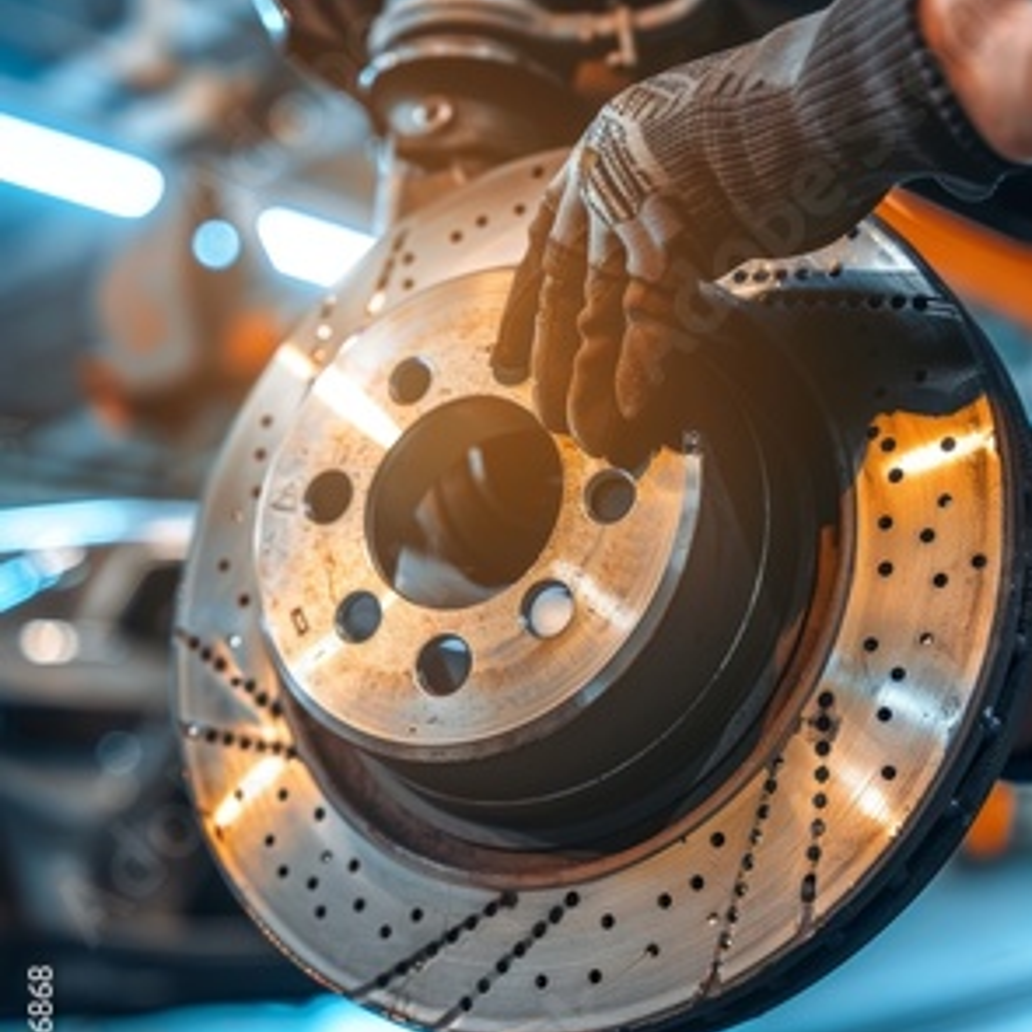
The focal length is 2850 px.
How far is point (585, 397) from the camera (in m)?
1.063
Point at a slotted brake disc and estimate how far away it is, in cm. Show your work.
Position in the image: (606, 648)
Opposite edges: (201, 809), (1026, 474)
Apparent size = √((1026 - 201)² + (809 - 474)²) = 890 px
Real size ≈ 33.8 cm
Depth = focal length × real size / apparent size = 2850 × 33.8 / 890 = 108.2 cm
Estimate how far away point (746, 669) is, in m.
1.080
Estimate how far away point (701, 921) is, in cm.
105.0
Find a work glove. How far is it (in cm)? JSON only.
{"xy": [725, 190], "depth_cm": 104.1}
